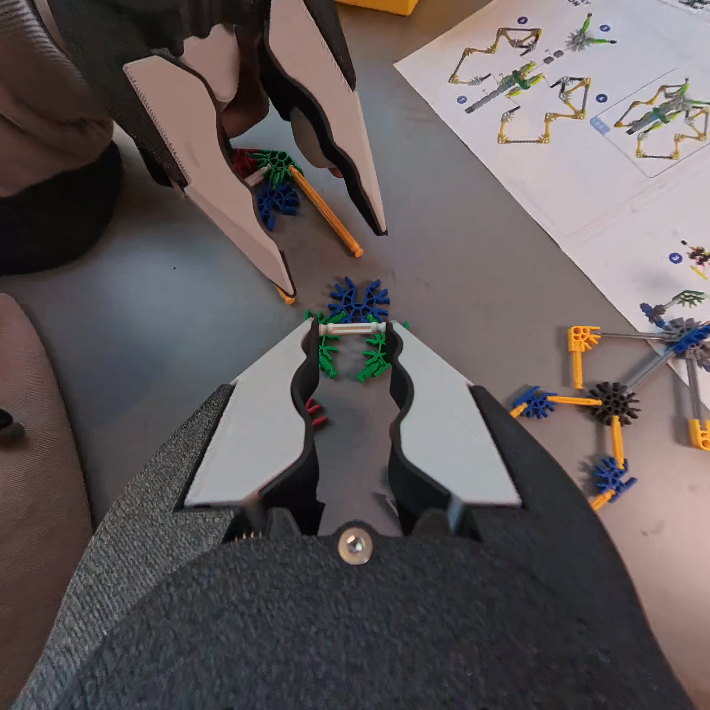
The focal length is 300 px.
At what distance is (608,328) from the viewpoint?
0.166m

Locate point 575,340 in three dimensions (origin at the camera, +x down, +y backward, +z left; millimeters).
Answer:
(-8, -162, -120)

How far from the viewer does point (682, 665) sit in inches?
5.17

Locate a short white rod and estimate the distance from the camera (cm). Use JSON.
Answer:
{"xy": [351, 328], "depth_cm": 14.6}

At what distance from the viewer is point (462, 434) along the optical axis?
0.256 feet

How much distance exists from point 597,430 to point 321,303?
169 millimetres

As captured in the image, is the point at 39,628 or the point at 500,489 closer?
the point at 500,489

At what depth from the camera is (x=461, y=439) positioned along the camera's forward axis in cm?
7.7

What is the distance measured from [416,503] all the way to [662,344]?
180 millimetres

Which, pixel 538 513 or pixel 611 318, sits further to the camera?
pixel 611 318

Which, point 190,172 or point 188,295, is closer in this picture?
point 190,172

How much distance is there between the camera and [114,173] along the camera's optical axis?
0.746ft

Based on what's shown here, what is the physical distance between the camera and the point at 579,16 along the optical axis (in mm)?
212

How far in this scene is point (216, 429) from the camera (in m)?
0.079

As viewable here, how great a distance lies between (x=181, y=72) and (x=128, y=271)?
0.145 meters

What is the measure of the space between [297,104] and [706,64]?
26.5 centimetres

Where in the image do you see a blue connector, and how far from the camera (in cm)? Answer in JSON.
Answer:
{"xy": [359, 299], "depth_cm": 18.8}

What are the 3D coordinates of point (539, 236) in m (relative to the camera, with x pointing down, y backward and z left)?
(-0.072, -0.183, -0.113)

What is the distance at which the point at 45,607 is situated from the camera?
0.141m
